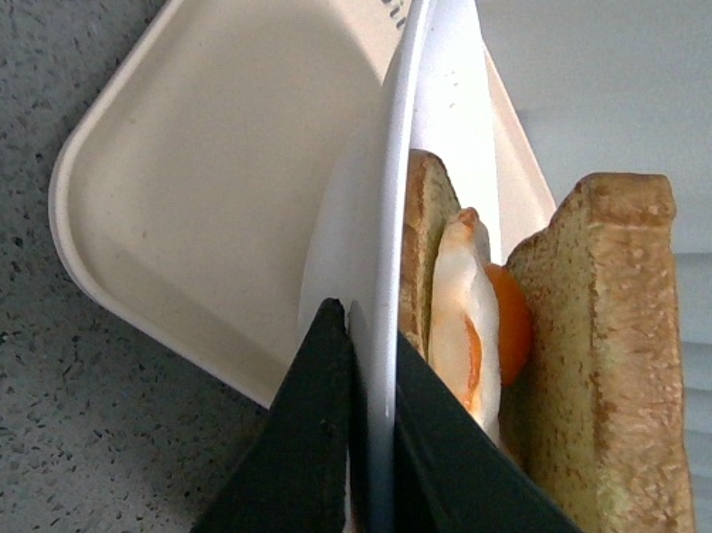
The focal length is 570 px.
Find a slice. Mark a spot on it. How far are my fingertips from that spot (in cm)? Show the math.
Where the fingertips would meet: at (341, 337), depth ≈ 10.2 cm
Slice: at (593, 408), depth ≈ 11.8 cm
Ahead = object depth − fingertip depth = 11.8 − 10.2 = 1.6 cm
Right of the fingertips ≈ 5.4 cm
Down from the fingertips ≈ 1.9 cm
Distance = √(ahead² + right² + down²) = √(1.6² + 5.4² + 1.9²) = 5.9 cm
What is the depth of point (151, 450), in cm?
17.1
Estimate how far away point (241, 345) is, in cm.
19.5
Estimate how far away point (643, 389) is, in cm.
11.5
